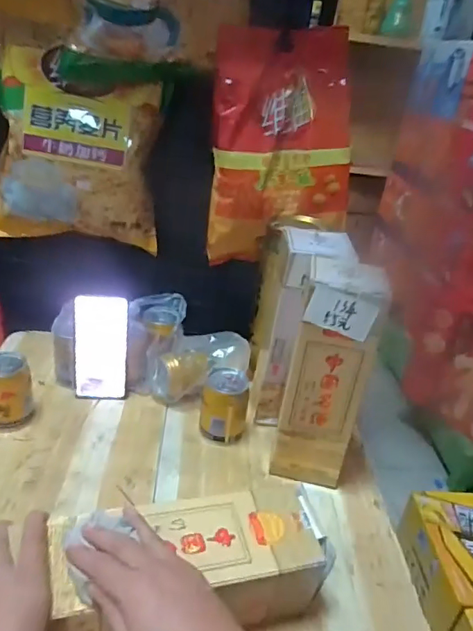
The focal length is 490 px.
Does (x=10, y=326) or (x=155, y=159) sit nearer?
(x=155, y=159)

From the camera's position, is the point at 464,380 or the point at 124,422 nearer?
the point at 124,422

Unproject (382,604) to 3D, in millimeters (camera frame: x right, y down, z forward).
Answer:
(153, 302, 510)

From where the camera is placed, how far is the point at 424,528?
107.2 centimetres

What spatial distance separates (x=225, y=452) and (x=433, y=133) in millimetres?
1569

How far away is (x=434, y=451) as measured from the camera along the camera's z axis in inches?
60.03

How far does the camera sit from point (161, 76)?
74.1 cm

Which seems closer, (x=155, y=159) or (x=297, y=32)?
(x=297, y=32)

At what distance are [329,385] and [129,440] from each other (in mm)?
287

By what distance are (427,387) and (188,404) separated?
1013 mm

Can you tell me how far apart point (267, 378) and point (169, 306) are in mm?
218

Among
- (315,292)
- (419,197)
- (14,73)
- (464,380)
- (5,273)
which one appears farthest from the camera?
(419,197)

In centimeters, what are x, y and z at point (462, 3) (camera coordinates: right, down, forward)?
(90.0, -124.3, 194.2)

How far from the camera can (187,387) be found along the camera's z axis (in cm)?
71.4

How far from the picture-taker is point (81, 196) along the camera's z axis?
76.6 centimetres

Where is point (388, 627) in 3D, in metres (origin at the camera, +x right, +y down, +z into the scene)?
(0.153, 0.314, 0.489)

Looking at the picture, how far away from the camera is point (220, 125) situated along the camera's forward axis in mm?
735

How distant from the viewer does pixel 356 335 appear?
1.747ft

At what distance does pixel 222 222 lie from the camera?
793 mm

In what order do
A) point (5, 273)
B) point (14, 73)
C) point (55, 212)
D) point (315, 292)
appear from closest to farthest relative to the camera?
point (315, 292)
point (14, 73)
point (55, 212)
point (5, 273)

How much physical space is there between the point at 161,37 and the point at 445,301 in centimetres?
107.3

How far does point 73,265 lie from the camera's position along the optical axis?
2.835 ft

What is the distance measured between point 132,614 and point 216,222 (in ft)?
1.911
